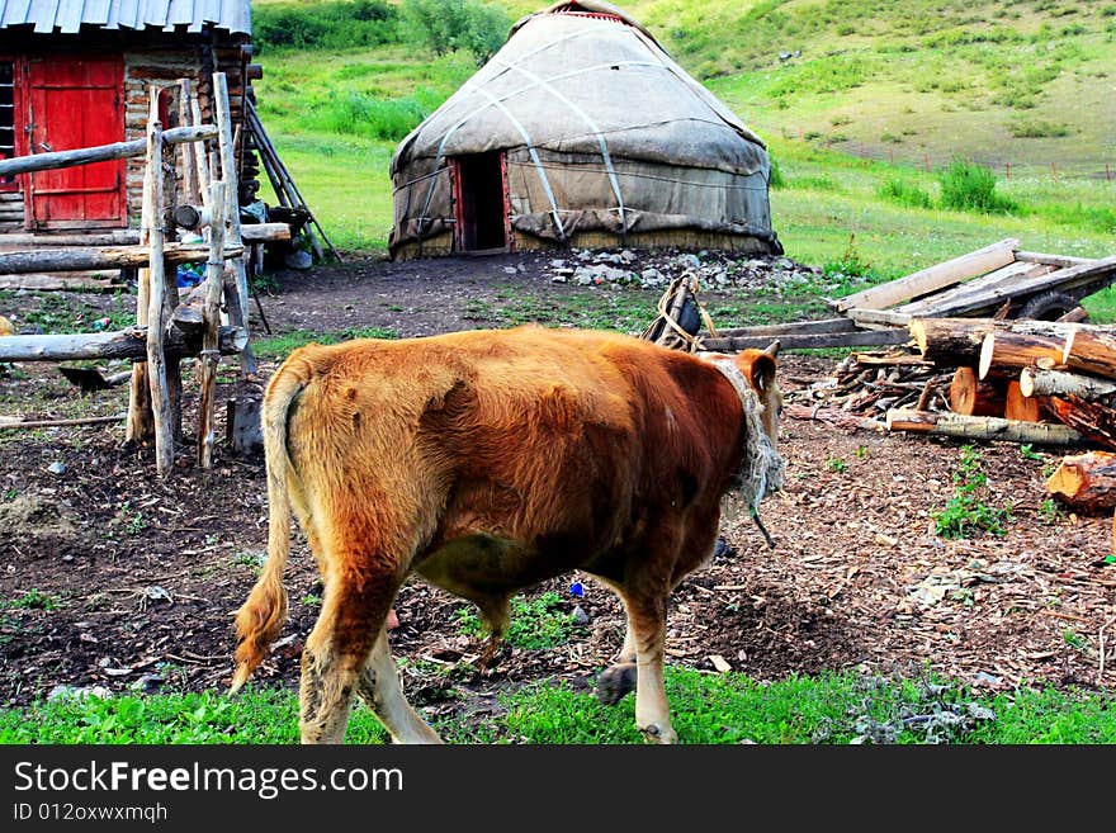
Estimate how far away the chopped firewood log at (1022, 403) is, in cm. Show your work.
Edges: (1017, 380), (1017, 420)
Actual size: about 29.6 cm
Size in the image = 420 - 380 = 40 px
Focal length: about 1140 px
Distance from the camera = focal length * actual size / size in the image = 1140 * 29.6 / 40 = 843.6 cm
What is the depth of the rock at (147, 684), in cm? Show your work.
Edges: (131, 684), (163, 684)
Actual size: about 13.3 cm
Size in the image = 163 - 131 = 32 px
Distance from the camera = focal length * actual size / size in the image = 1140 * 13.3 / 32 = 473.8 cm
